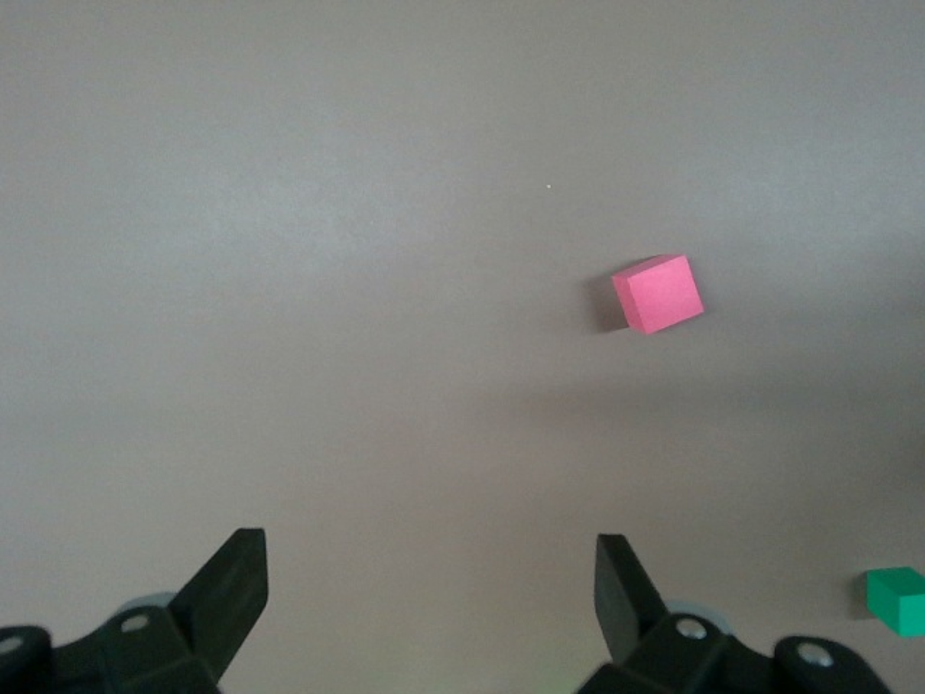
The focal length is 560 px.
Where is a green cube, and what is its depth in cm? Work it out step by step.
Position in the image: (899, 599)
Opposite edges: (894, 568), (894, 631)
Apparent size = 631 - 568 = 63 px
Actual size ≈ 6.6 cm
Depth = focal length · actual size / apparent size = 560 · 6.6 / 63 = 58.7 cm
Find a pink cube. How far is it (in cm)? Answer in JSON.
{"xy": [658, 294], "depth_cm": 53.4}
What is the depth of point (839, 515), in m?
0.633
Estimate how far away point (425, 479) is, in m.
0.632
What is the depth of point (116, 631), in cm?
10.2
